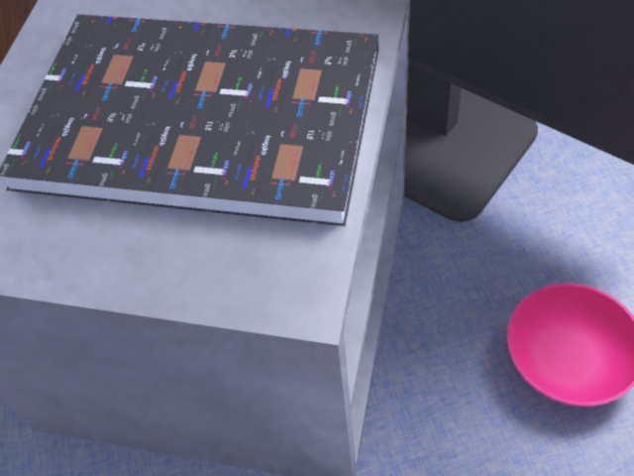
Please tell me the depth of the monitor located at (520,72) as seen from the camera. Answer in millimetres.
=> 741 mm
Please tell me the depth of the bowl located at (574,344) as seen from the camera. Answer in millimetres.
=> 749 mm
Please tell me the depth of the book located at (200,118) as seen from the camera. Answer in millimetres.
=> 550 mm
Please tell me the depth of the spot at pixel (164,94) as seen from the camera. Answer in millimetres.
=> 565 mm
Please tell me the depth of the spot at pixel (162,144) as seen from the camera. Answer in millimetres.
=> 539 mm
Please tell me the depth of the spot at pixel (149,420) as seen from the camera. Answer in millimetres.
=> 652 mm
